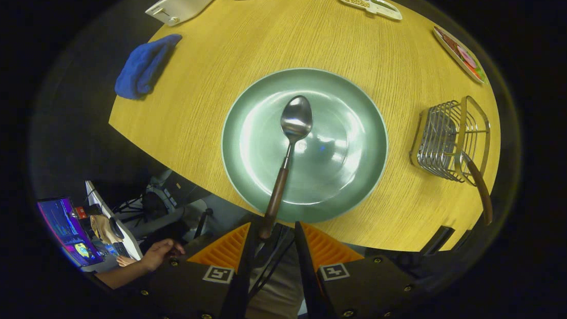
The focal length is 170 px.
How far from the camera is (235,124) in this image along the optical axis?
208mm

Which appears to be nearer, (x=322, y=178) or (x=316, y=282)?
(x=316, y=282)

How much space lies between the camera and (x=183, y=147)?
257 millimetres

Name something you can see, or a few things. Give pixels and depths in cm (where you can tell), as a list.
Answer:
- spoon (289, 148): 21.0 cm
- wood-grain table (209, 97): 24.3 cm
- soft blue cloth (146, 66)
- wire cutlery holder (448, 140)
- glossy round green plate (353, 102): 19.0 cm

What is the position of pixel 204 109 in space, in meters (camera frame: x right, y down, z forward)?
(-0.131, -0.095, 0.245)

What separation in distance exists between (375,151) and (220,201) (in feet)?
3.567

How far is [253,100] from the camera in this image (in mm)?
206

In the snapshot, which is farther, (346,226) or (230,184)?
(230,184)

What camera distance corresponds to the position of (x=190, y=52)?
24.8 cm

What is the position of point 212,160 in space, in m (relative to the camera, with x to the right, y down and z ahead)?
(-0.111, 0.001, 0.245)

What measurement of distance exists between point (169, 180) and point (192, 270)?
2.671 ft

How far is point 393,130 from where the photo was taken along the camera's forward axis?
19.4cm

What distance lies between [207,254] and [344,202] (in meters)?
0.168

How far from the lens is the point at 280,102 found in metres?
0.211

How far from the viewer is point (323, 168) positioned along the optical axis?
209 millimetres

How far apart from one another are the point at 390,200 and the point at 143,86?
520 mm

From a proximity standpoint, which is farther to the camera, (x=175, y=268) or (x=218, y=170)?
(x=218, y=170)

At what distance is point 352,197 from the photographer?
0.194 m
